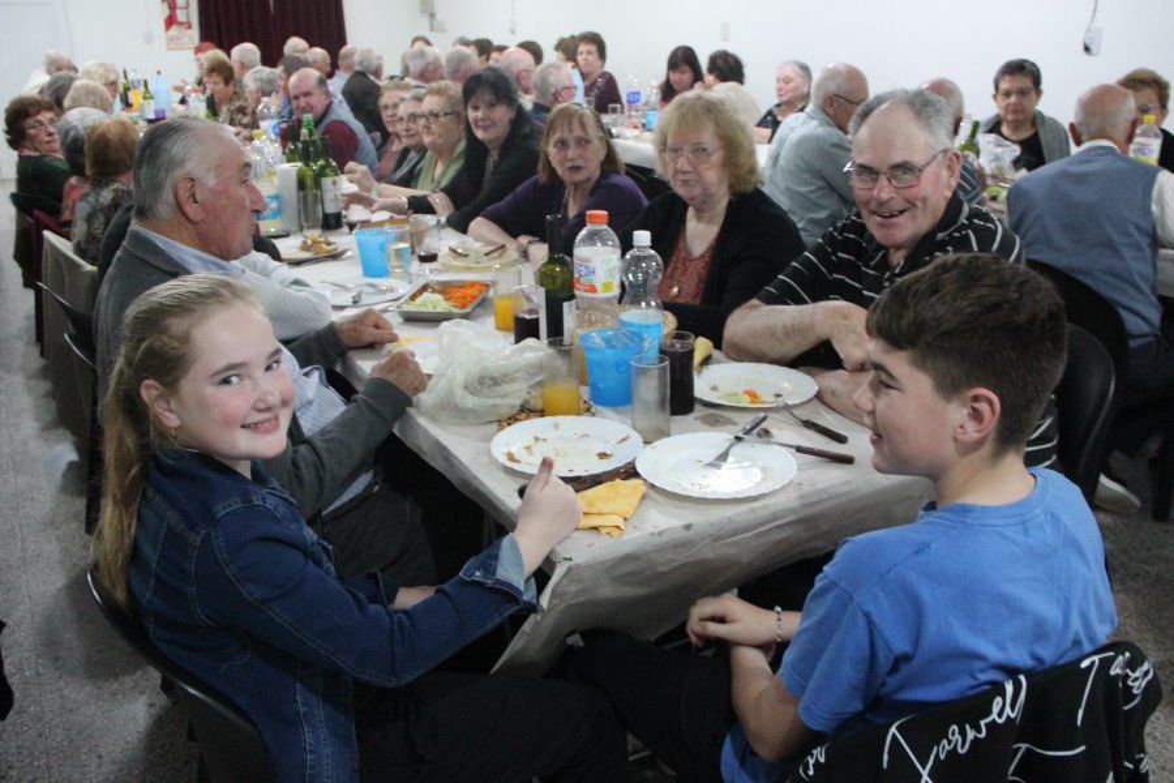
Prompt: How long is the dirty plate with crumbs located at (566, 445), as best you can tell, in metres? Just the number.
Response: 0.27

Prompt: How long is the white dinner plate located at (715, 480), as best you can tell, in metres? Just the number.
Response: 0.26

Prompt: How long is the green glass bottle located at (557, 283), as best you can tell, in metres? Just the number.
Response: 0.24

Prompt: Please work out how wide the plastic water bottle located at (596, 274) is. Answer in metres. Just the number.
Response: 0.08

